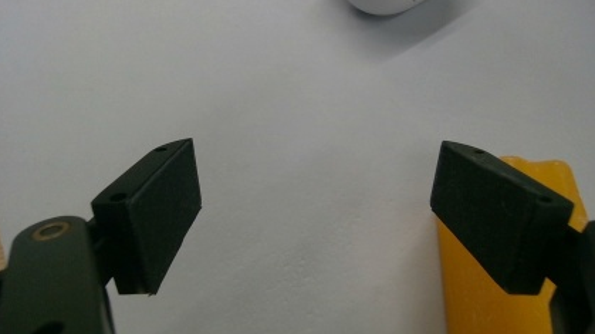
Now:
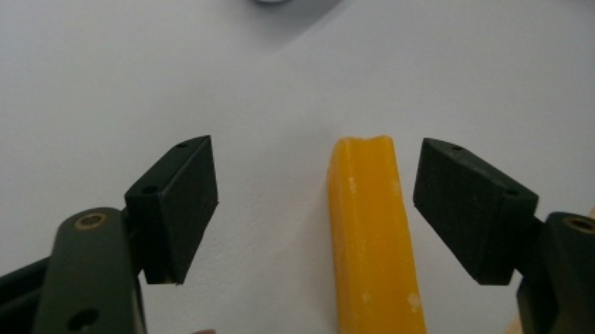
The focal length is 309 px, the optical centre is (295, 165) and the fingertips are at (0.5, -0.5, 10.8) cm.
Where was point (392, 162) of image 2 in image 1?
[573, 188]
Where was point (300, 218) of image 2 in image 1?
[403, 248]
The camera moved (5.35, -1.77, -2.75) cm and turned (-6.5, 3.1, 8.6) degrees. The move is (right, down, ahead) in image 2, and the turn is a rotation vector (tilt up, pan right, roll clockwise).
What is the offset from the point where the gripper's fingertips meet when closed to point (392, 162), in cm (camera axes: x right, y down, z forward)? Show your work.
Match in image 1: (573, 188)
Lens distortion: small
With the camera's turn undone = (573, 188) rotated by (6.5, -3.1, -8.6) degrees = (543, 114)
Disparity in x = 543 - 392 = 151 px
Pixels from centre = 543 - 295 = 248 px
Depth = (focal length × move right - pixels from centre × move ahead) / disparity = (309 × 5.35 - 248 × (-2.75)) / 151 = (1653.15 - (-682)) / 151 = 2335.15 / 151 = 15.5 cm
Right of the camera = (x - centre x) × depth / focal length = (392 - 295) × 15.5 / 309 = 4.9 cm
Down from the camera = (y - centre y) × depth / focal length = (162 - 165) × 15.5 / 309 = -0.2 cm
Offset = (right, down, depth) - fingertips = (4.9, -0.2, 15.5) - (0.5, -0.5, 10.8) = (4.4, 0.3, 4.7) cm
Between the fingers? no
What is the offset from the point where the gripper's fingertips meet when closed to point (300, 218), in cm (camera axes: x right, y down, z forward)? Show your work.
Match in image 1: (403, 248)
Lens distortion: small
With the camera's turn undone = (403, 248) rotated by (6.5, -3.1, -8.6) degrees = (391, 195)
Disparity in x = 391 - 300 = 91 px
Pixels from centre = 391 - 295 = 96 px
Depth = (focal length × move right - pixels from centre × move ahead) / disparity = (309 × 5.35 - 96 × (-2.75)) / 91 = (1653.15 - (-264)) / 91 = 1917.15 / 91 = 21.1 cm
Right of the camera = (x - centre x) × depth / focal length = (300 - 295) × 21.1 / 309 = 0.3 cm
Down from the camera = (y - centre y) × depth / focal length = (218 - 165) × 21.1 / 309 = 3.6 cm
Offset = (right, down, depth) - fingertips = (0.3, 3.6, 21.1) - (0.5, -0.5, 10.8) = (-0.2, 4.1, 10.3) cm
Between the fingers? no
